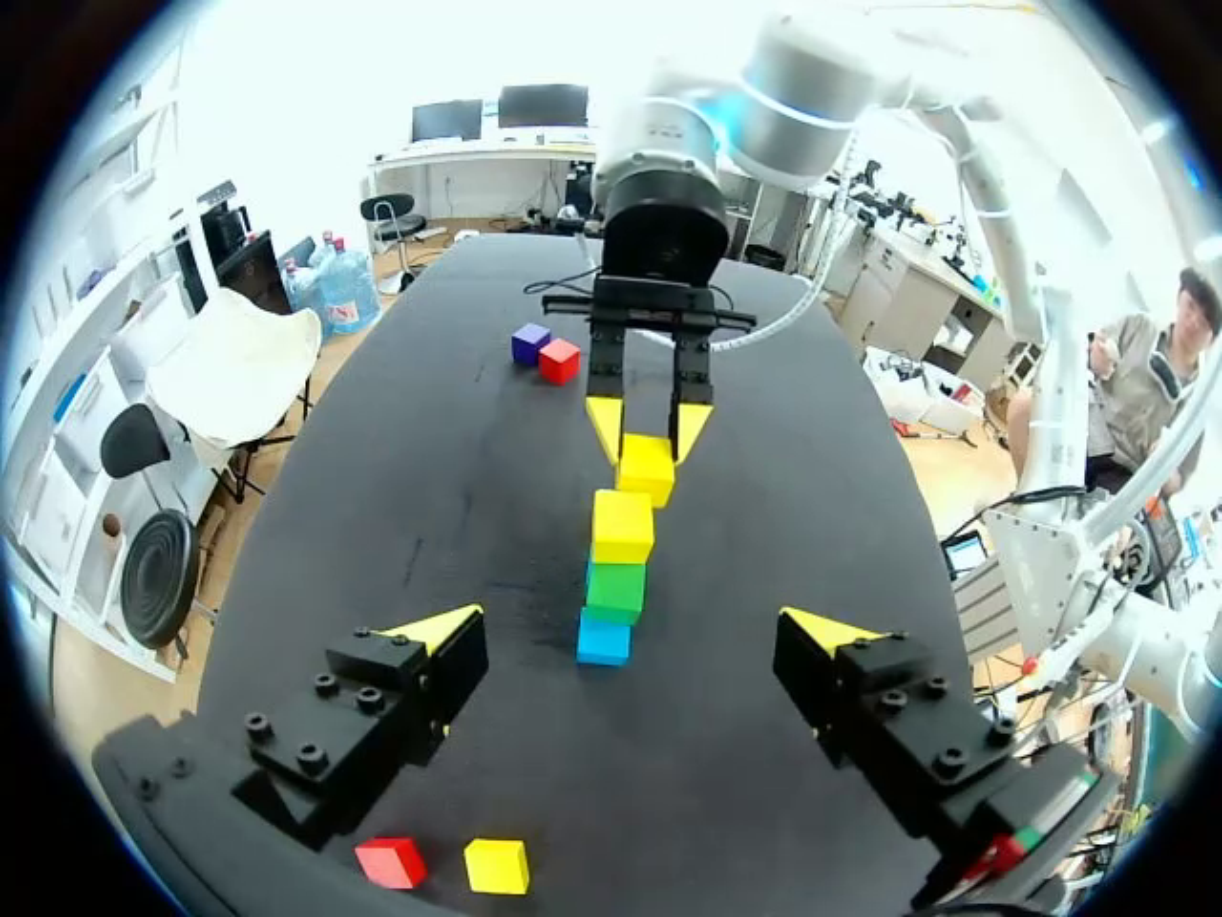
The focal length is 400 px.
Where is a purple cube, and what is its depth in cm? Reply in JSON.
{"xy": [531, 339], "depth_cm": 39.0}
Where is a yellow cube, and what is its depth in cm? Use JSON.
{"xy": [646, 467], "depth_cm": 22.5}
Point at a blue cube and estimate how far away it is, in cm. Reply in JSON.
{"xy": [604, 644], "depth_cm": 22.1}
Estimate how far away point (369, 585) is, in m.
0.244
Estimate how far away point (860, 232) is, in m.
1.681
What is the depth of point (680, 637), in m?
0.260
